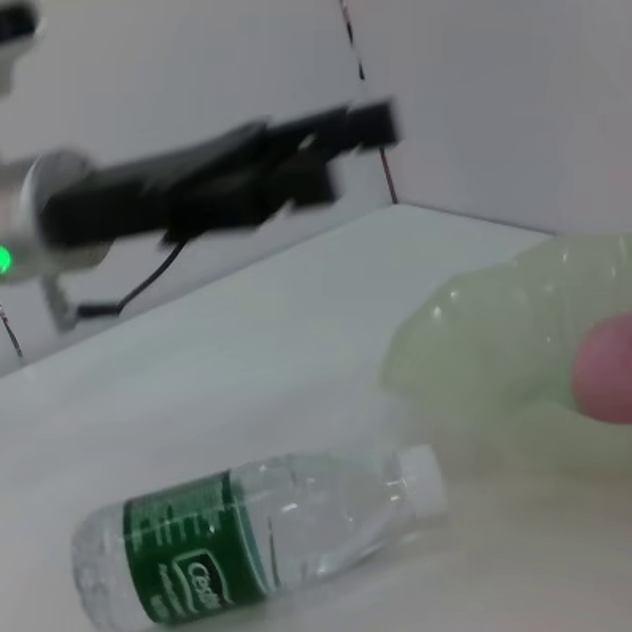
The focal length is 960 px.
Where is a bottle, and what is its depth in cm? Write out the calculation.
Location: (204, 547)
Edges: (76, 586), (440, 476)
Size in the image = √((440 - 76)² + (586 - 476)²) = 380 px
Physical size ≈ 17.6 cm
Distance from the camera = focal length · physical size / size in the image = 960 · 17.6 / 380 = 44.5 cm
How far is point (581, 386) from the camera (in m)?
0.480
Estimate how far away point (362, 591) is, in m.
0.443
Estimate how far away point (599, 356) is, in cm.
47.7
